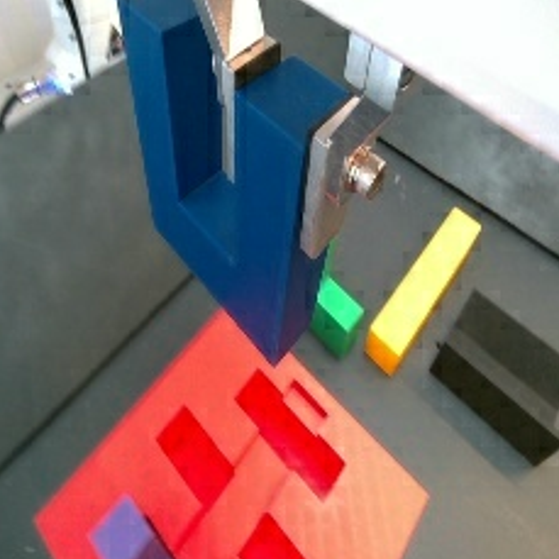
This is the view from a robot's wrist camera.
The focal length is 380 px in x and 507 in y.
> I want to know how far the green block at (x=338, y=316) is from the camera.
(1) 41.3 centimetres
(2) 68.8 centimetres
(1) 41.3 centimetres
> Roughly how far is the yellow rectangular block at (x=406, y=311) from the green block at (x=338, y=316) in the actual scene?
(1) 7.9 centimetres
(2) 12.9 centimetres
(1) 7.9 centimetres
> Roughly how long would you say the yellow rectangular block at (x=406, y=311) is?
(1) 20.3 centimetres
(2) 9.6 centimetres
(1) 20.3 centimetres
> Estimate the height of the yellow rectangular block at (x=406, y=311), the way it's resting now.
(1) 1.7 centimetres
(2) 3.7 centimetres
(2) 3.7 centimetres
